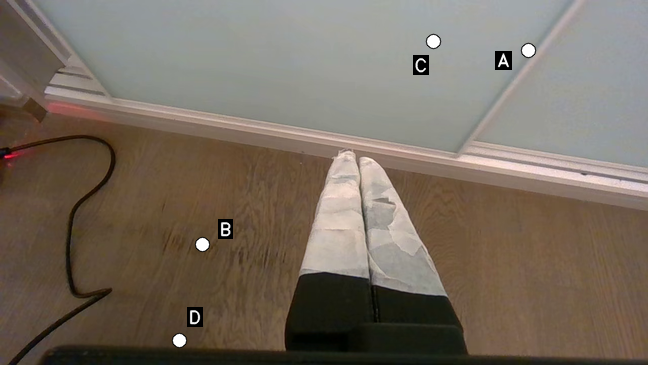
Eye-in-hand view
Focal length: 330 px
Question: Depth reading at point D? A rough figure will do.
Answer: about 60 cm

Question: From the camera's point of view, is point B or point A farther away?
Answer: point B

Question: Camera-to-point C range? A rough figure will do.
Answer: about 48 cm

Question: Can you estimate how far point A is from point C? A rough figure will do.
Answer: about 14 cm

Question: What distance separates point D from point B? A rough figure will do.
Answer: about 18 cm

